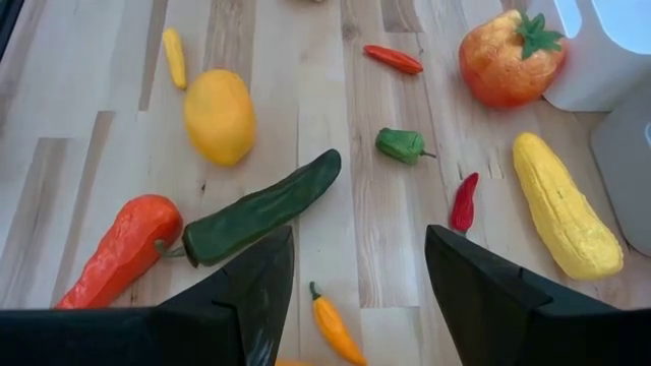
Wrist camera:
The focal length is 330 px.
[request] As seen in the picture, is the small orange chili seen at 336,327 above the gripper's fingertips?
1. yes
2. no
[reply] 2
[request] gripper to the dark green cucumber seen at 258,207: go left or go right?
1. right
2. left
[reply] 2
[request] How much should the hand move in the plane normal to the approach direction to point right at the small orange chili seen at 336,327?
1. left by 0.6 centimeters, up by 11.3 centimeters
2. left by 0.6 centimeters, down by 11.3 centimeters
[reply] 2
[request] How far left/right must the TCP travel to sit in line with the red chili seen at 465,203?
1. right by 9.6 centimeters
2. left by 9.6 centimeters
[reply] 1
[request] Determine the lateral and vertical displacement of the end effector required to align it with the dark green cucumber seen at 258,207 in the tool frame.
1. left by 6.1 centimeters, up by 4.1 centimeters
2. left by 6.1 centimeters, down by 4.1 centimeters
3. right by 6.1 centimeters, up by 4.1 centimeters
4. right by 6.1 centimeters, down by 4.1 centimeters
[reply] 2
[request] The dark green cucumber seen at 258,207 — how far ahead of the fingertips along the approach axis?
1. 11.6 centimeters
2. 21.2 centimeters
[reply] 1
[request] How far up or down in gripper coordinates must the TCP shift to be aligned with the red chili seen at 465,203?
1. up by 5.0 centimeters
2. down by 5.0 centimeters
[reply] 2
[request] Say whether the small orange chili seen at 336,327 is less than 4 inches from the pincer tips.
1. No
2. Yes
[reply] 1
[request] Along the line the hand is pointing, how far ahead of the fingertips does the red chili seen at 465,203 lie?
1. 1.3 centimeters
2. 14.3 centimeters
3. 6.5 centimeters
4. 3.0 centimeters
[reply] 2
